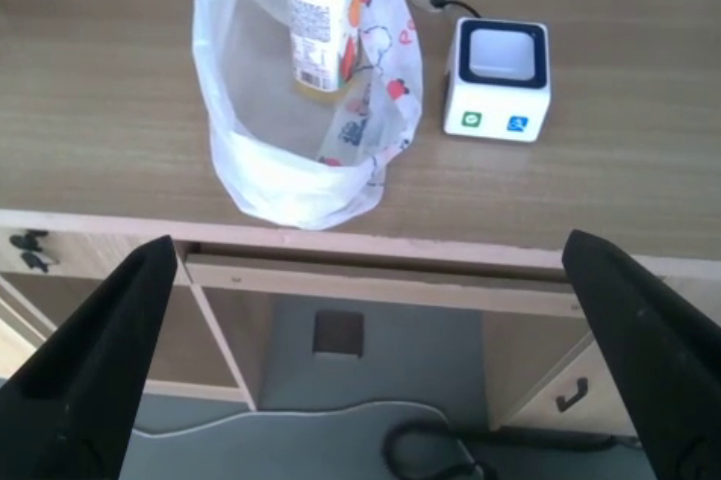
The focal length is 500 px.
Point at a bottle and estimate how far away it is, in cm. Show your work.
Location: (315, 65)
Endpoints: (293, 46), (359, 46)
Apparent size = 359 − 293 = 66 px
Physical size ≈ 7.0 cm
Distance = focal length × physical size ÷ apparent size = 500 × 7.0 ÷ 66 = 53.0 cm
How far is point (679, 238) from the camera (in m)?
0.455
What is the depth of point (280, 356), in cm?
114.9
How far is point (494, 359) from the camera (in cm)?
105.7
